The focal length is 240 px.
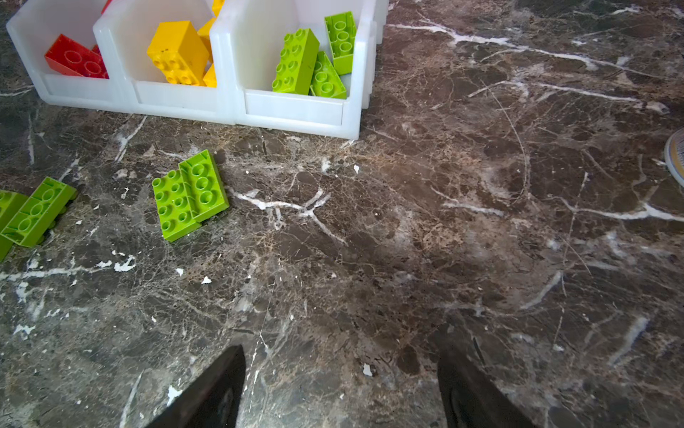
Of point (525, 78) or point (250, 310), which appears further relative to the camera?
point (525, 78)

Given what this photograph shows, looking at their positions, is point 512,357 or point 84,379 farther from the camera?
point 84,379

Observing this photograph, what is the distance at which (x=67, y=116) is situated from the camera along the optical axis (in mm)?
301

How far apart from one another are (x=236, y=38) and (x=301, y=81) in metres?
0.06

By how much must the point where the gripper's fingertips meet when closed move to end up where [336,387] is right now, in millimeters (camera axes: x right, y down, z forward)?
(-1, 60, 77)

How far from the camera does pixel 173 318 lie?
0.20 metres

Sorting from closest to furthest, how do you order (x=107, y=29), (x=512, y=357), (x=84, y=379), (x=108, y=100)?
(x=512, y=357) < (x=84, y=379) < (x=107, y=29) < (x=108, y=100)

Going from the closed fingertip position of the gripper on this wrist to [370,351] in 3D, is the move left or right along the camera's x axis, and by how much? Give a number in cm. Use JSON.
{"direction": "right", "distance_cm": 2.4}

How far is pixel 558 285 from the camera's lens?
0.581ft

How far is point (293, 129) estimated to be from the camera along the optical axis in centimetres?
21.9

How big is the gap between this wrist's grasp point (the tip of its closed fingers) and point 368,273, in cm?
10.5

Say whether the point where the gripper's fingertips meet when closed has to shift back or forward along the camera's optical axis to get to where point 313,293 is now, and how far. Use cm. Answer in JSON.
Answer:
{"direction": "forward", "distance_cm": 10.1}

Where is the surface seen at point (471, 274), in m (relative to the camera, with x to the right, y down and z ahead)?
(0.103, 0.038, 0.186)

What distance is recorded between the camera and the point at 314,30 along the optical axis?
297 millimetres

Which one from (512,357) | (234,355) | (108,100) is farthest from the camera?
(108,100)

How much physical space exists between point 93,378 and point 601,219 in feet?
1.38

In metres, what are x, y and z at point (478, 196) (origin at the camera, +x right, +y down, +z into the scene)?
(0.120, -0.020, 0.207)

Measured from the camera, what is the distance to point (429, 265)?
0.19 metres

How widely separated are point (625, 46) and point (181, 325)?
48.7 centimetres

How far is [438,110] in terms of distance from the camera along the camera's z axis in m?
0.24

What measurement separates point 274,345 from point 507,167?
9.54 inches

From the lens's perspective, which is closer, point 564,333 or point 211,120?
point 564,333

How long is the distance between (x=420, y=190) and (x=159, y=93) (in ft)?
0.87

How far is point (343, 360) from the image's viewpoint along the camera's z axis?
177 millimetres

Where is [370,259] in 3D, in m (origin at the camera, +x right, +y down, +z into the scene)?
(0.026, 0.030, 0.199)

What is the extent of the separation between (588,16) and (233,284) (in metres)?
0.45

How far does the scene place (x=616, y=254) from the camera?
0.590 ft
